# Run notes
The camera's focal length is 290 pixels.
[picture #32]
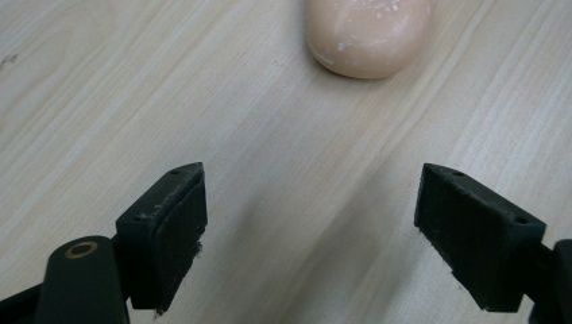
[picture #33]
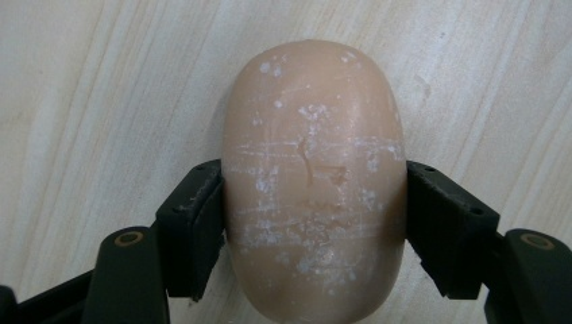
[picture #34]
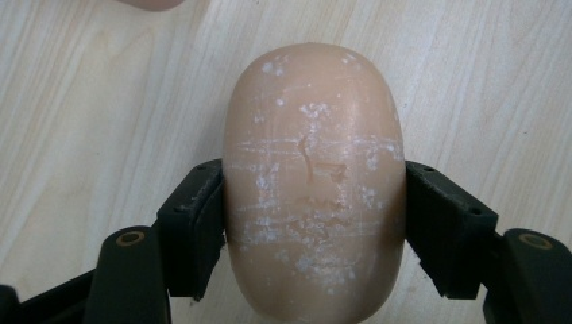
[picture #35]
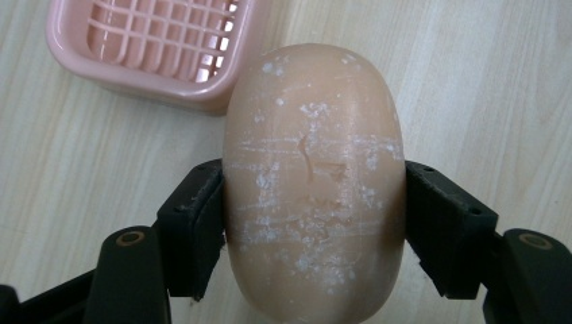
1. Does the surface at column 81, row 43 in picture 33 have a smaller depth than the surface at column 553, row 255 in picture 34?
no
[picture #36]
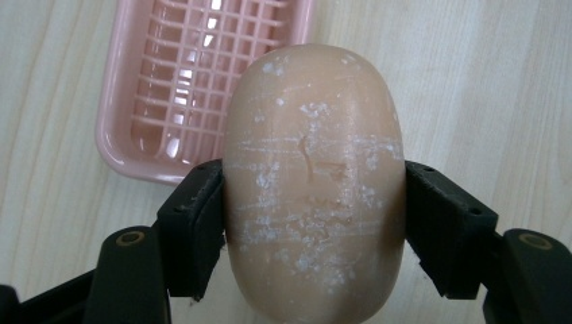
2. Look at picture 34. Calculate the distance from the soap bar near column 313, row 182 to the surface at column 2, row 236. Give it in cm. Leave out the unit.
16
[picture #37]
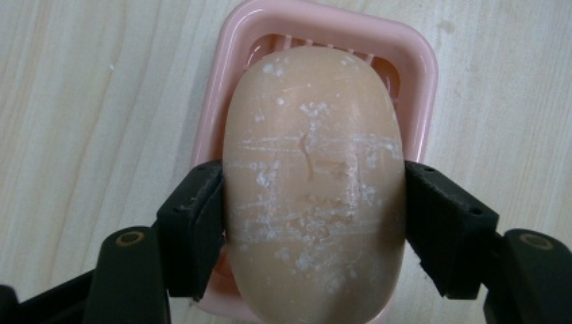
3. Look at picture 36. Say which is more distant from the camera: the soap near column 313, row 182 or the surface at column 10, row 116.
surface at column 10, row 116
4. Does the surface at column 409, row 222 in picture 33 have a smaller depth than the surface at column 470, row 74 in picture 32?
yes
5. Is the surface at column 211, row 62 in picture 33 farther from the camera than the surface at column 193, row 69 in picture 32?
no
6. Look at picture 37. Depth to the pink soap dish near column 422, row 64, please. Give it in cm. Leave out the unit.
11
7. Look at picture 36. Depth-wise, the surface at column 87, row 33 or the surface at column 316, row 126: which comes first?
surface at column 316, row 126
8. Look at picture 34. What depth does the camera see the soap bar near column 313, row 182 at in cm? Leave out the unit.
7
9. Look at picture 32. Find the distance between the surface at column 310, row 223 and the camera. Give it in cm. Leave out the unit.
13
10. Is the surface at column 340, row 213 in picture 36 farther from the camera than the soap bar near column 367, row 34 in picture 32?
no
